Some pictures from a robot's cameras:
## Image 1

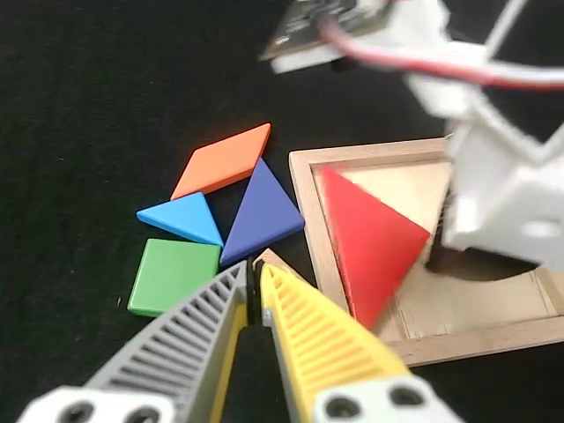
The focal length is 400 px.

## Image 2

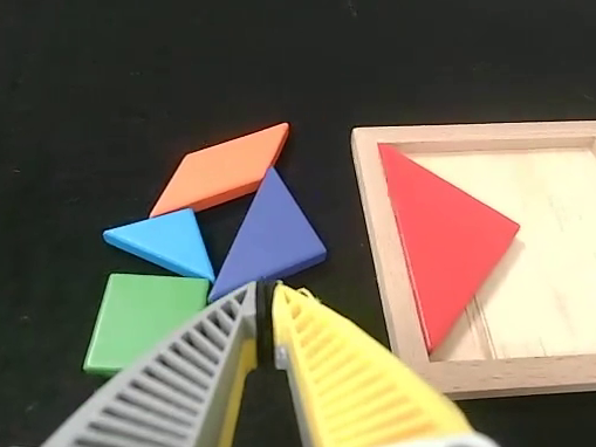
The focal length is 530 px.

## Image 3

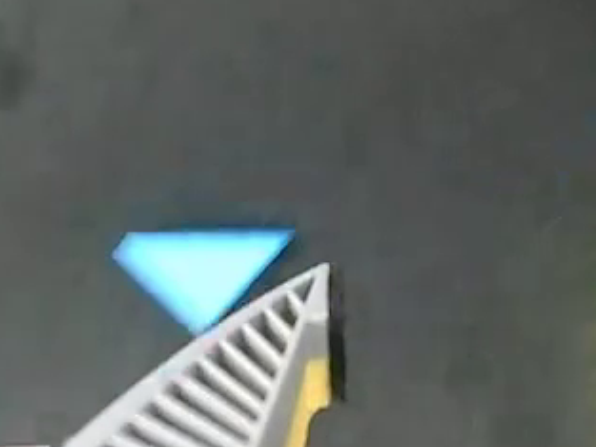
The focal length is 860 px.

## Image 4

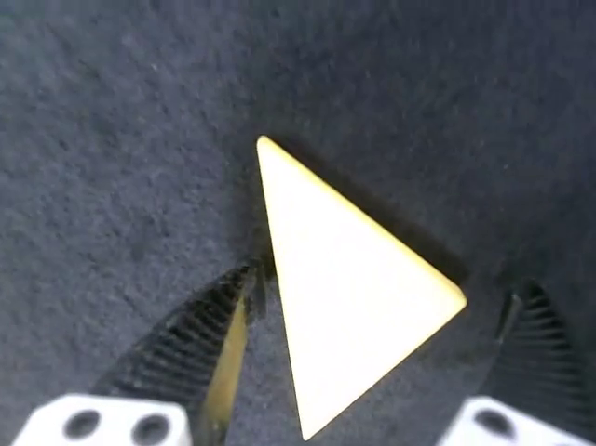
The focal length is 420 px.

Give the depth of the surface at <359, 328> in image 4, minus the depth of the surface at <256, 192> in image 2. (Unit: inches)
-3.7 in

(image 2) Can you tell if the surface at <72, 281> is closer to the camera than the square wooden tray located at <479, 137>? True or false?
True

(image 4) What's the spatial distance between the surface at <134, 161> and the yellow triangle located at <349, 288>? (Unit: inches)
2.6 in

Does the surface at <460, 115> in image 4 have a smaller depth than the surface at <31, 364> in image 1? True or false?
True

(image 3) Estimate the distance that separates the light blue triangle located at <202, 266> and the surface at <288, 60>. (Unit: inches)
2.3 in

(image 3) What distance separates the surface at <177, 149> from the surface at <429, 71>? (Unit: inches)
2.8 in

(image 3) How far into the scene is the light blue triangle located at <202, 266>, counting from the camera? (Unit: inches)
9.3 in

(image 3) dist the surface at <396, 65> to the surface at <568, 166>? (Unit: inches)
2.0 in

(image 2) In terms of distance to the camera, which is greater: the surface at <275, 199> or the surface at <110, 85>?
The surface at <110, 85>

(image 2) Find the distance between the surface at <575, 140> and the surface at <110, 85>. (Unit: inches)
8.3 in

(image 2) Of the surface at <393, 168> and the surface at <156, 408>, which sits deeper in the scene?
The surface at <393, 168>

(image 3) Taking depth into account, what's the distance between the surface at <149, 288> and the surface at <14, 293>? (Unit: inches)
1.7 in

